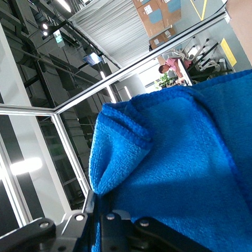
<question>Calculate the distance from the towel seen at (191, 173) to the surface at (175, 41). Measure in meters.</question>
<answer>Approximately 1.14 meters.</answer>
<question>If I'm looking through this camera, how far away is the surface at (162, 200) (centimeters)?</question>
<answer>About 14 centimeters.</answer>
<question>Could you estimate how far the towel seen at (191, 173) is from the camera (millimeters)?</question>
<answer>147 millimeters, roughly.</answer>
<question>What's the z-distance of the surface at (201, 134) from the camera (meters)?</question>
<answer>The surface at (201, 134) sits about 0.15 meters away.</answer>
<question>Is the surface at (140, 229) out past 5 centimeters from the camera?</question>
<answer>yes</answer>
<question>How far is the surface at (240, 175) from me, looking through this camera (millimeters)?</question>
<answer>It's roughly 143 millimeters from the lens.</answer>
